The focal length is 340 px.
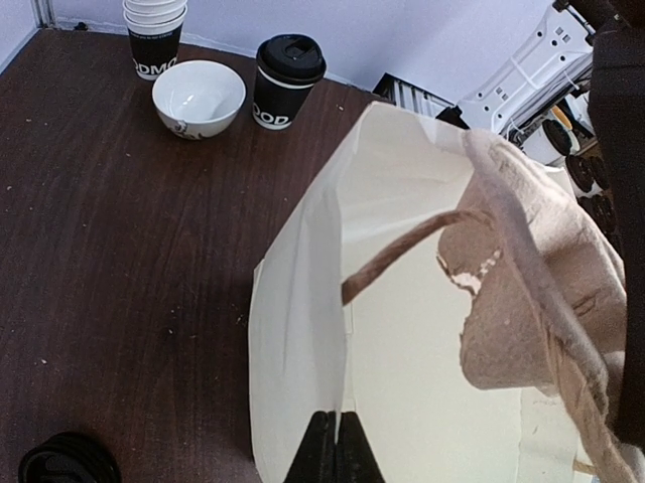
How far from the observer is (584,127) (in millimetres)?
920

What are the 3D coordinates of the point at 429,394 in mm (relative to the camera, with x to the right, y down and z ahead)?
(72, 105, 228)

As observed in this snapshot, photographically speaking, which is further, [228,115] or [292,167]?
[292,167]

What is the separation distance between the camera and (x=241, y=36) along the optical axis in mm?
515

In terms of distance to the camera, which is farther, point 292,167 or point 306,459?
point 292,167

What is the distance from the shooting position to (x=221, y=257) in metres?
0.368

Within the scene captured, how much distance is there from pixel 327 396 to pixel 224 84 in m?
0.422

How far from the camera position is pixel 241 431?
0.309 metres

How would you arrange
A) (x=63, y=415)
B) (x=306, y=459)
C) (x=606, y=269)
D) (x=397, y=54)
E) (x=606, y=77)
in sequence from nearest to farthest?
1. (x=606, y=77)
2. (x=306, y=459)
3. (x=606, y=269)
4. (x=63, y=415)
5. (x=397, y=54)

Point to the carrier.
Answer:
(544, 303)

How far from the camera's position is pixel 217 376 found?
32.1 cm

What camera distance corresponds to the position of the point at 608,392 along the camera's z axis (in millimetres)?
73

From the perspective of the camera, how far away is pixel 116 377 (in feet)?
0.924

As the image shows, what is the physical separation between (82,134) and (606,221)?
0.885 m

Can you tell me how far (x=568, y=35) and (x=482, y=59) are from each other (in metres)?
0.341

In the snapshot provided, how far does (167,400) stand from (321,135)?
0.406 metres

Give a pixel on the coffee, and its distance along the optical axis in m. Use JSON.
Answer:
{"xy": [289, 82], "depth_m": 0.362}

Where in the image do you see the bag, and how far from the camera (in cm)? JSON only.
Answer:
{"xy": [303, 303], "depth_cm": 13.8}

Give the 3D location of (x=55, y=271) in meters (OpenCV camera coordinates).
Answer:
(-0.304, 0.021, 0.289)

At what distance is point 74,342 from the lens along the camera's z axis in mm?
275
